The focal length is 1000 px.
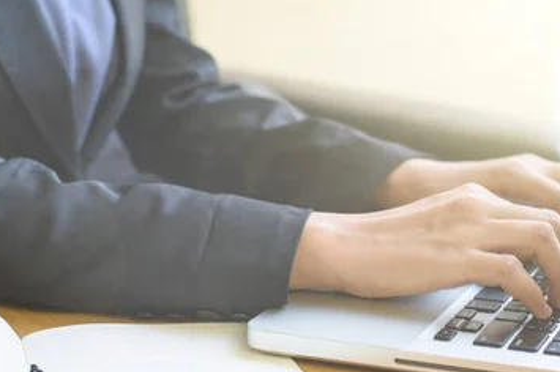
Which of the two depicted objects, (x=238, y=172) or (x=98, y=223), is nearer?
(x=98, y=223)

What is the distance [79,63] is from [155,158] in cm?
17

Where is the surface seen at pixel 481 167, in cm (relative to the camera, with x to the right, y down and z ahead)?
(16, -1, 81)

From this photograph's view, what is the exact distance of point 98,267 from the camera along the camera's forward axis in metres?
0.66

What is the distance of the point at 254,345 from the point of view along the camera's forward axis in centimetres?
58

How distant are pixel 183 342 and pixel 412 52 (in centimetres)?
69

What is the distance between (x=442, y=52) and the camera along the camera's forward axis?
47.1 inches

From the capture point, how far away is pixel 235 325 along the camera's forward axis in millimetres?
623

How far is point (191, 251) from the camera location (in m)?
0.65

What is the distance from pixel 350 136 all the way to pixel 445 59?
0.35 metres

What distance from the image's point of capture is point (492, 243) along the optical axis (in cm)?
62

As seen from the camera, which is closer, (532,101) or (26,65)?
(26,65)

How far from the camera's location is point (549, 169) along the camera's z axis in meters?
0.79

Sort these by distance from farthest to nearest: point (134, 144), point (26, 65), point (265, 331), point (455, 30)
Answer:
point (455, 30)
point (134, 144)
point (26, 65)
point (265, 331)

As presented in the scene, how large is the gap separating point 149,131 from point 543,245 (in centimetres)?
50

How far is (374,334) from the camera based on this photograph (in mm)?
570

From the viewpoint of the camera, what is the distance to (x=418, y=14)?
1186 millimetres

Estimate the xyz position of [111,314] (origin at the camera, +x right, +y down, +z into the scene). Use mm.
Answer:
(-113, 86, 665)

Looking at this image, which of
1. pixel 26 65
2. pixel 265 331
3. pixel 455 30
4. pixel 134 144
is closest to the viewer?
pixel 265 331

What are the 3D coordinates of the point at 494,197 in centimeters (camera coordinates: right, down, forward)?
(14, 1, 65)

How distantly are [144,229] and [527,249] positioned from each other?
24 cm

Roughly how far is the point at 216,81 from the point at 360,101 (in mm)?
213

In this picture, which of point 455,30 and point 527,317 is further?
point 455,30
